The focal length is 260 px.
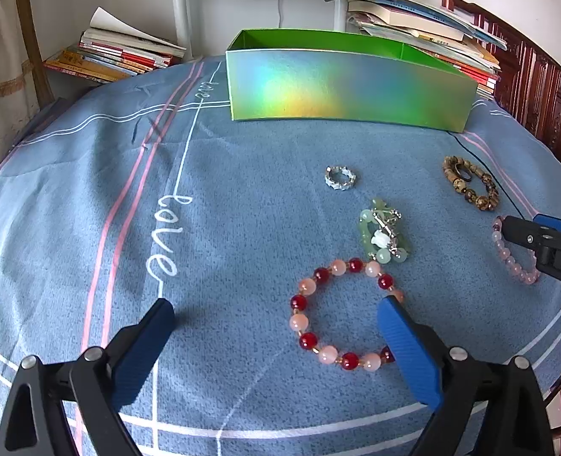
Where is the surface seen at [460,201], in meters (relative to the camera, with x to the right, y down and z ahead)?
(0.143, -0.021, 0.171)

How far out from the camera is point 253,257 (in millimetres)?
138

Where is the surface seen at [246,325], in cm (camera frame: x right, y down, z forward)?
(-1.5, 4.5, 11.3)

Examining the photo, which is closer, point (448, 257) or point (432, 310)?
point (432, 310)

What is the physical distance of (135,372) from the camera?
0.07 meters

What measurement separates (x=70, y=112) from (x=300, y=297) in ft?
1.69

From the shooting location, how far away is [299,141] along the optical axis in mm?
216

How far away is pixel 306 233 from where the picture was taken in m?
0.15

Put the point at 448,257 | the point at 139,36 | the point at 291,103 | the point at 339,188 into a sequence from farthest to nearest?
the point at 139,36
the point at 291,103
the point at 339,188
the point at 448,257

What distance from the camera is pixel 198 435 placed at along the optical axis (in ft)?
0.25

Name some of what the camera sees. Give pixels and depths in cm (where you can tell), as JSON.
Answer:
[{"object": "blue cloth", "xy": [232, 196], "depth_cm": 16.9}, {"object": "small silver ring", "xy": [339, 177]}]

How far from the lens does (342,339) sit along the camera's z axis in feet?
0.35

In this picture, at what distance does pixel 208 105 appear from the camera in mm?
275

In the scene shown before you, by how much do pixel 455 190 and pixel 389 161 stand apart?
0.203ft

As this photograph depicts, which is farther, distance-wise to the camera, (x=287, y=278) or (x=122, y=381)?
(x=287, y=278)

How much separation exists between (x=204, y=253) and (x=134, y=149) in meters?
0.15

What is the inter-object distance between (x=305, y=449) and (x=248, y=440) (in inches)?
0.91

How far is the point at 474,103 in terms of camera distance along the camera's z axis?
302mm
